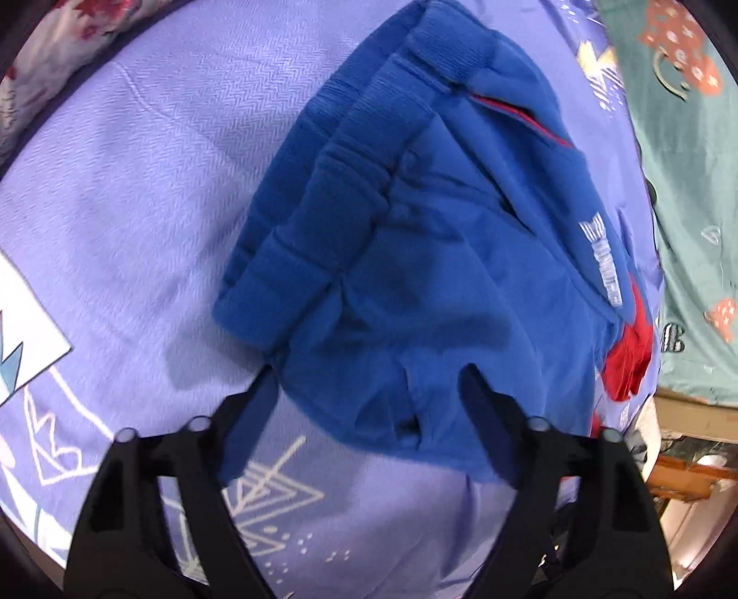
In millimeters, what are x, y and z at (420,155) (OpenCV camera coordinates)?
(22, -60, 109)

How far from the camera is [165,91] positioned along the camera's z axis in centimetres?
7.8

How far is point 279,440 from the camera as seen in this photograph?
0.395ft

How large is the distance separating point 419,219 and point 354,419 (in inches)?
3.62

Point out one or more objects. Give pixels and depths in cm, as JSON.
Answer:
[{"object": "pants", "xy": [429, 258], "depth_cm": 11.8}]

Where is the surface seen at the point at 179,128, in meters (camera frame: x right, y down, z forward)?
(-0.081, -0.072, 0.086)

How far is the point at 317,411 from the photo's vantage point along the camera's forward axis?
0.118m

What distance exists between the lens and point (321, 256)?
105mm

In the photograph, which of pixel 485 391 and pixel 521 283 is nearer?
pixel 485 391

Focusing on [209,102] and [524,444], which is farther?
[209,102]

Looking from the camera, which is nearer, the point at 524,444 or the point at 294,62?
the point at 524,444

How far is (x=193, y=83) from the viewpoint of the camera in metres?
0.083

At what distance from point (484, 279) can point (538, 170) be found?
0.222 feet

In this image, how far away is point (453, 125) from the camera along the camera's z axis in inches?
4.31

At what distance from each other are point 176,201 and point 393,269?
0.312ft

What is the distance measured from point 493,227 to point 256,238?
0.113 metres

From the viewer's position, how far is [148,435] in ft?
0.296

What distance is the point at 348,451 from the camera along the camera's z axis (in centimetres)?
13.7
